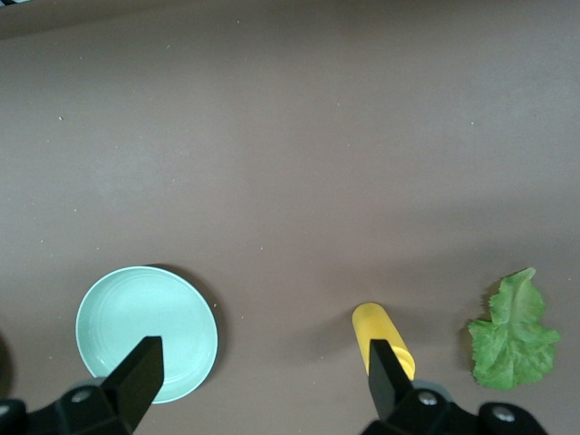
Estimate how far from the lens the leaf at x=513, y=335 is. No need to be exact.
~0.46 m
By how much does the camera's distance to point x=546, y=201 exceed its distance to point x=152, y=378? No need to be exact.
~0.31 m
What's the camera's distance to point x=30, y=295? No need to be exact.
~0.51 m
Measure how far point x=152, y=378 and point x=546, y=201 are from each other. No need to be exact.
~0.50 m
